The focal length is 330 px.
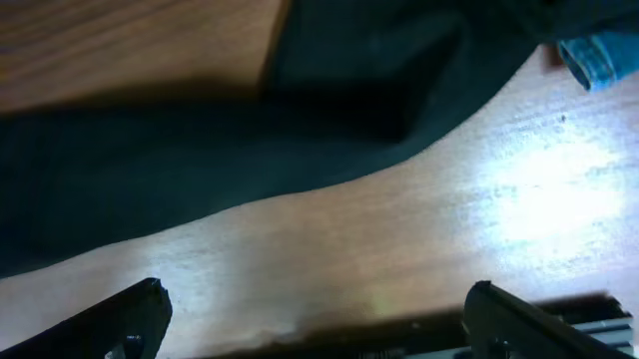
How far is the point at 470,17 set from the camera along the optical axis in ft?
0.535

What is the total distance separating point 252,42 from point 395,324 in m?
0.273

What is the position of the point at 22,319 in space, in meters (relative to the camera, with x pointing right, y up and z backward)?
(-0.333, -0.160, -0.365)

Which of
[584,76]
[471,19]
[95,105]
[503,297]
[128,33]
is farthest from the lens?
[95,105]

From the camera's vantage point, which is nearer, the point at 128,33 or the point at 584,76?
the point at 584,76

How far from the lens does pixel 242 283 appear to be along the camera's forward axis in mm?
308

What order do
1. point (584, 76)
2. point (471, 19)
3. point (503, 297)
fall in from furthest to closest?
1. point (584, 76)
2. point (471, 19)
3. point (503, 297)

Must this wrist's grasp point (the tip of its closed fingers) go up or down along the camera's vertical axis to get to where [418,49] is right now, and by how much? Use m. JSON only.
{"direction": "up", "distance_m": 0.105}

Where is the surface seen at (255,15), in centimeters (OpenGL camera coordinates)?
(-4.0, 10.7, -21.1)

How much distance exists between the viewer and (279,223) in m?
0.277

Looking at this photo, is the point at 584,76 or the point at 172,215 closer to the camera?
the point at 584,76

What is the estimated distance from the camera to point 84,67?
0.780 ft

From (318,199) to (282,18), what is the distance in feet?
0.443

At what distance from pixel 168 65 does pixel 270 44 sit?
7.7 centimetres

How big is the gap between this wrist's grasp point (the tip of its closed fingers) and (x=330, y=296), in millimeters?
221

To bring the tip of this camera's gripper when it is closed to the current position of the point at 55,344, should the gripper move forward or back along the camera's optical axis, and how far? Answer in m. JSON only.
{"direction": "back", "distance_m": 0.037}

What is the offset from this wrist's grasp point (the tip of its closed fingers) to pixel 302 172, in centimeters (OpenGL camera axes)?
(-0.9, 3.9, -11.8)

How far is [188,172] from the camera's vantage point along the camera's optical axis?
0.235 meters

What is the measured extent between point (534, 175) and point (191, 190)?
0.253 m

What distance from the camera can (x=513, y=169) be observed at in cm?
23.3

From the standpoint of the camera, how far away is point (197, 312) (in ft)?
1.082

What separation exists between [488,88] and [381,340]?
0.249m

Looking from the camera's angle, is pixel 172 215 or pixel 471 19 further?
pixel 172 215

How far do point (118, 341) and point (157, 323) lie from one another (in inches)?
0.71

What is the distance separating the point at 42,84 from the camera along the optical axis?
0.247m

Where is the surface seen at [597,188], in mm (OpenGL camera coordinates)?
(203, -8, -232)

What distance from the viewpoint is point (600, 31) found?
0.579 feet
